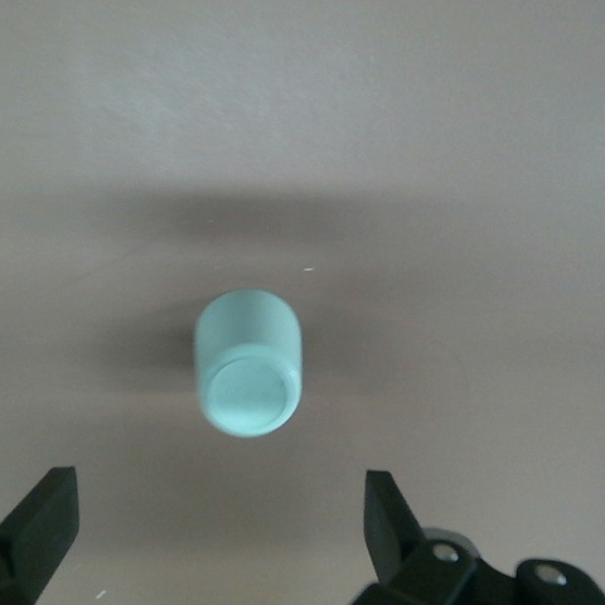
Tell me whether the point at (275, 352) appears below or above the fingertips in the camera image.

Above

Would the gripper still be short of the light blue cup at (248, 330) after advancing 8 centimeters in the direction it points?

Yes

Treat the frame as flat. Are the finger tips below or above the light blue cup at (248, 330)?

Below

